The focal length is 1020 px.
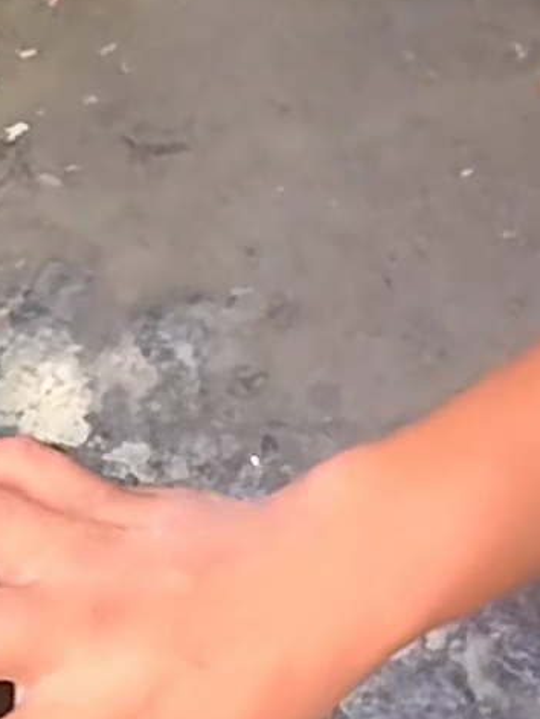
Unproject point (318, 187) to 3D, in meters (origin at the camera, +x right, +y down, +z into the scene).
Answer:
(0.059, -0.211, 1.235)

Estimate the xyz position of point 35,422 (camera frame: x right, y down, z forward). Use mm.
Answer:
(-243, 64, 1102)

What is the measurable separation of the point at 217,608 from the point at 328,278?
90.5 cm

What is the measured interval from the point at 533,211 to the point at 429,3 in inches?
17.13

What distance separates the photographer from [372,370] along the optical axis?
3.472 ft

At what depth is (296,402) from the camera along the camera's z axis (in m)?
1.052

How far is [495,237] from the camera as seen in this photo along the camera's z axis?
3.773ft

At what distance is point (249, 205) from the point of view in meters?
1.230

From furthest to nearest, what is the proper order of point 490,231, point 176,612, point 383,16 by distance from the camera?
point 383,16 > point 490,231 > point 176,612

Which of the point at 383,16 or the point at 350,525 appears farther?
the point at 383,16

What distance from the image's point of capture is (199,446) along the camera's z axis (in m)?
1.042

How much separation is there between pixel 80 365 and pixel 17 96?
21.35 inches

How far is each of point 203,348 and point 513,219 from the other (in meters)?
0.386

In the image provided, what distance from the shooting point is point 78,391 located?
44.23 inches

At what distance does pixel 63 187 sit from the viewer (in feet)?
4.365

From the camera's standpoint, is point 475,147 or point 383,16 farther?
point 383,16

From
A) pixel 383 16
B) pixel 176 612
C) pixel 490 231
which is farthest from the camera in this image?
pixel 383 16

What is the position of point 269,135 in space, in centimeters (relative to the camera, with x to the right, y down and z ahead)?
(0.0, -28.7, 129.2)

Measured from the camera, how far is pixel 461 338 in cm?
106.7

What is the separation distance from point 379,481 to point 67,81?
1.320m

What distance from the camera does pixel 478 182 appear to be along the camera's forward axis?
3.894ft

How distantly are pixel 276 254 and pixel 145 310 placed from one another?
0.535 feet
